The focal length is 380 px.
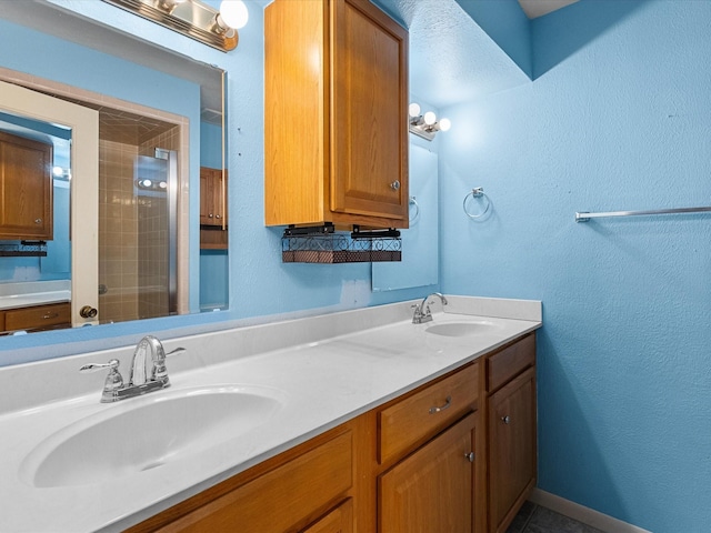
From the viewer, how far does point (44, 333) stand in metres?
0.93

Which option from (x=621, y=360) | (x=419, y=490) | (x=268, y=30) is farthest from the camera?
(x=621, y=360)

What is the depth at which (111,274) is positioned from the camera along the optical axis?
1046mm

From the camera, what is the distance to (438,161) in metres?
2.30

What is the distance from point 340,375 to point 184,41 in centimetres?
111

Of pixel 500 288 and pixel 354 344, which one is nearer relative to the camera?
pixel 354 344

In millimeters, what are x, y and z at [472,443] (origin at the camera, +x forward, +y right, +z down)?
(1346, 412, 623)

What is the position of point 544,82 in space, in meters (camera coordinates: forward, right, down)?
(1.91, 0.95, -0.92)

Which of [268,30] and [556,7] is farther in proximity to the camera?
[556,7]

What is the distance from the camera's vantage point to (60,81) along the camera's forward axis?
37.8 inches

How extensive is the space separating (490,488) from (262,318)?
1088 mm

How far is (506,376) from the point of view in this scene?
5.23ft

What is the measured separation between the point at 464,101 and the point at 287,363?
5.93 ft

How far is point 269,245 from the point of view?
4.57ft

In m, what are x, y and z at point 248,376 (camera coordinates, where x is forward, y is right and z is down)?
(1.08, -0.30, 0.31)

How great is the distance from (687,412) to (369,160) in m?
1.63

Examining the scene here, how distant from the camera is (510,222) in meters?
2.04

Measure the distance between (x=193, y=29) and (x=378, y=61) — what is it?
0.60 meters

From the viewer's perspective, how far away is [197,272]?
3.97 feet

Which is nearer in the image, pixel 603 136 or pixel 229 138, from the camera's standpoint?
pixel 229 138

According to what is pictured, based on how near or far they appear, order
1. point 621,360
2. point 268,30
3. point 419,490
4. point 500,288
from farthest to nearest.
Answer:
point 500,288
point 621,360
point 268,30
point 419,490

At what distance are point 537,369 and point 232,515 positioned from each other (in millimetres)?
1721

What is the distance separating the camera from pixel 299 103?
1232 millimetres
